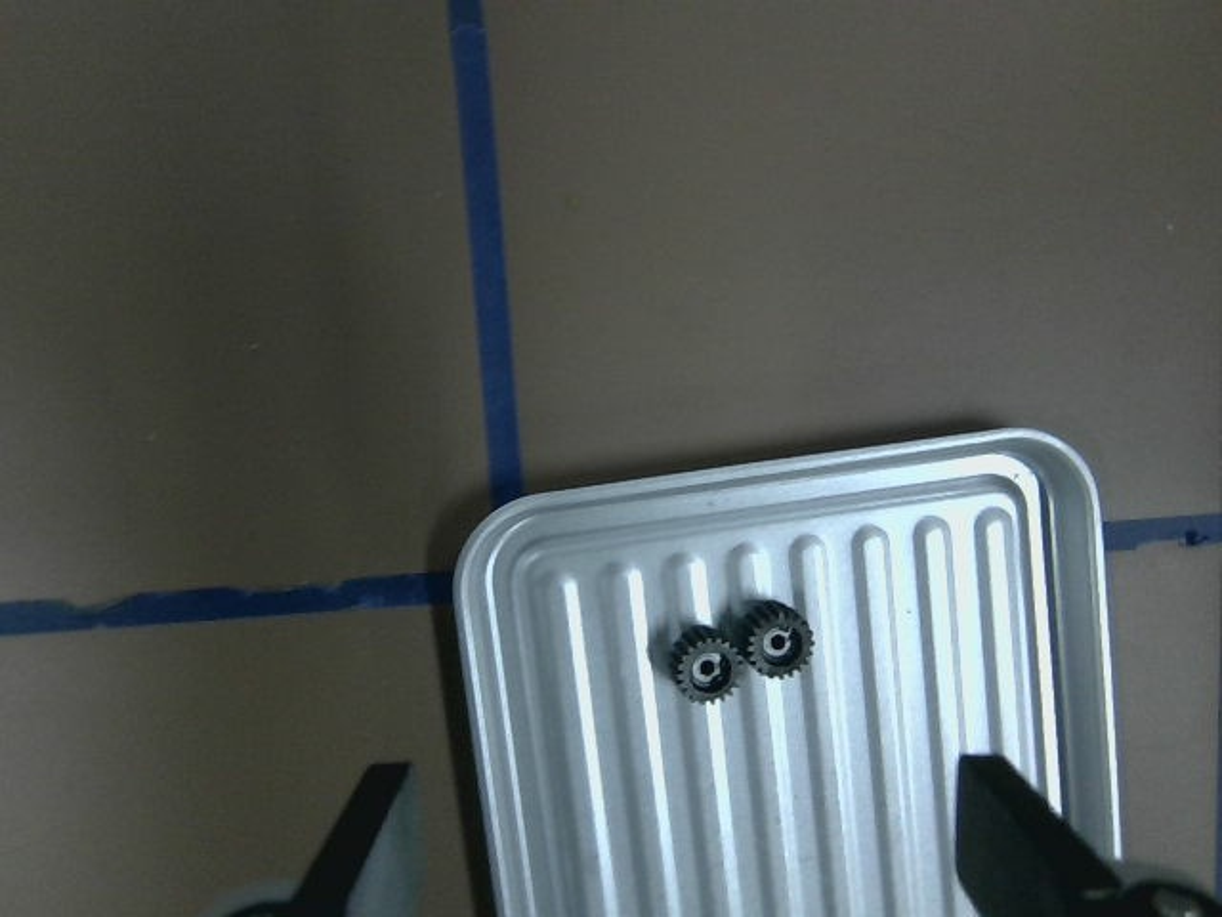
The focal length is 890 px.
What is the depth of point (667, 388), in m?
0.28
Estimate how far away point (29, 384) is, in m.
0.26
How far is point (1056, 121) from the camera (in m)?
0.28
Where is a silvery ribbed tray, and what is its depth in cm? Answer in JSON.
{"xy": [915, 765], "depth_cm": 29.1}
